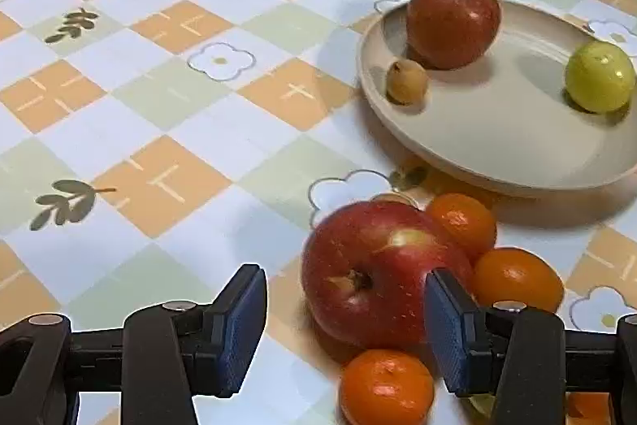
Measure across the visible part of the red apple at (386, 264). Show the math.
Actual size ≈ 6.1 cm
Opposite edges: (327, 333), (428, 216)
Size in pixels = sqrt((428 - 327)^2 + (333 - 216)^2) = 155 px
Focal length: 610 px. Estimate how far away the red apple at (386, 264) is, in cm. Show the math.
Distance = focal length * actual size / size in pixels = 610 * 6.1 / 155 = 24.0 cm
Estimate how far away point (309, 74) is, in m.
0.394
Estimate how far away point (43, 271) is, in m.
0.260
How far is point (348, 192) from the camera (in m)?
0.321
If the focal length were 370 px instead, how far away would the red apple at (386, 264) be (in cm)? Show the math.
Distance = focal length * actual size / size in pixels = 370 * 6.1 / 155 = 14.6 cm
